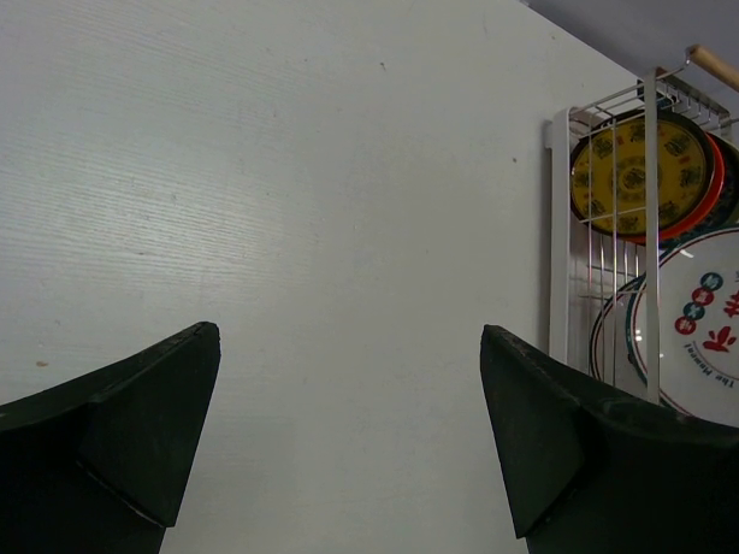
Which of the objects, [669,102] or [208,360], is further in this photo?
[669,102]

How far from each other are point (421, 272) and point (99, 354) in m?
0.303

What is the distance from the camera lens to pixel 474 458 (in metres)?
0.516

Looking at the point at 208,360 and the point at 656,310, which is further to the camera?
the point at 656,310

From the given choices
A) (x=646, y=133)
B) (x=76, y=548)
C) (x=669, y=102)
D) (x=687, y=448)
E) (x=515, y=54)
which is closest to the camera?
(x=687, y=448)

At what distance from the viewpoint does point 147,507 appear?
0.101 meters

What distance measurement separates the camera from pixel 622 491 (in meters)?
0.066

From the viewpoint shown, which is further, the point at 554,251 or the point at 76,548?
the point at 554,251

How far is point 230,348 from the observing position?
1.272 feet

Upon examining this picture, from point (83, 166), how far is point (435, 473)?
423mm

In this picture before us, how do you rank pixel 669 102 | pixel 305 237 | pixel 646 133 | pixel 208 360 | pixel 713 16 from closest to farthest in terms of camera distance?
pixel 208 360
pixel 305 237
pixel 646 133
pixel 669 102
pixel 713 16

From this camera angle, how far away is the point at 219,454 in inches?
14.82

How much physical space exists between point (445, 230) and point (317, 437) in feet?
0.831

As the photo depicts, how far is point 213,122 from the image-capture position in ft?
1.294

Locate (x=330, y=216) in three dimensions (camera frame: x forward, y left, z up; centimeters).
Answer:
(44.5, 3.7, 5.7)

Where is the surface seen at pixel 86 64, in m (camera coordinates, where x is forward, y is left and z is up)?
(0.348, 0.212, 0.159)

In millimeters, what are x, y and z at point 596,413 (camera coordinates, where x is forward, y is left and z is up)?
(78, -38, -23)

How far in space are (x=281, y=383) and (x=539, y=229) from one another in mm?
380

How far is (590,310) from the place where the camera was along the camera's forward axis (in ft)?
2.049

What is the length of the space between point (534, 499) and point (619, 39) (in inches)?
31.23

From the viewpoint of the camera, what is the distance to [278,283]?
41.4 cm

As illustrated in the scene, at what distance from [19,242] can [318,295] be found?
22.8cm

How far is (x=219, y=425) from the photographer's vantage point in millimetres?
379
